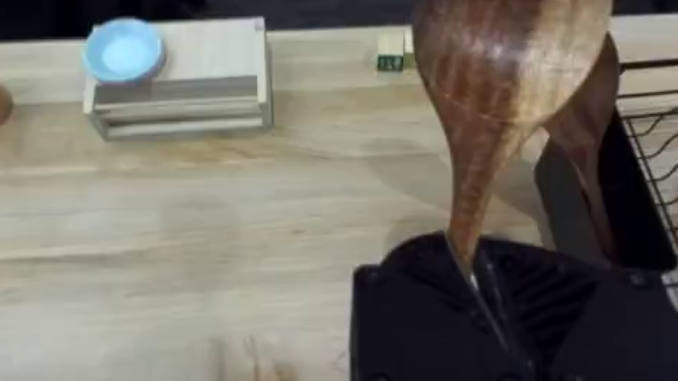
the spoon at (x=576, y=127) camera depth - 0.400 m
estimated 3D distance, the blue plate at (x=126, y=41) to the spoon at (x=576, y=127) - 0.441 m
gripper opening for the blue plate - 0.079 m
